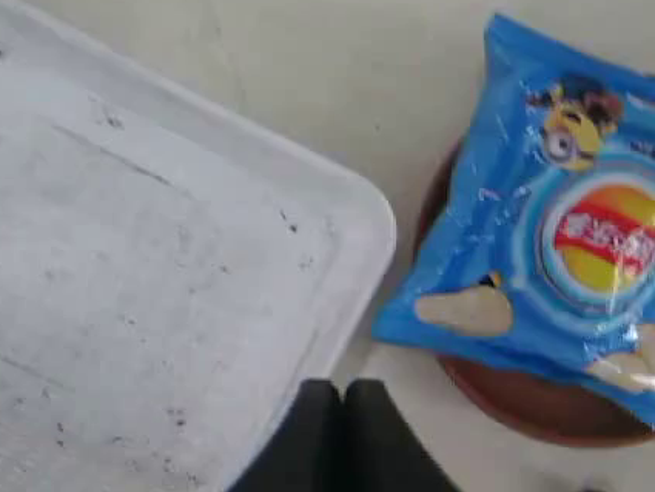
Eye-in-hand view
measured depth of point (407, 335) (centimeters): 28.2
viewer distance to point (77, 273) (centimeters): 30.9
depth of the plate at (554, 406) (centimeters): 30.6
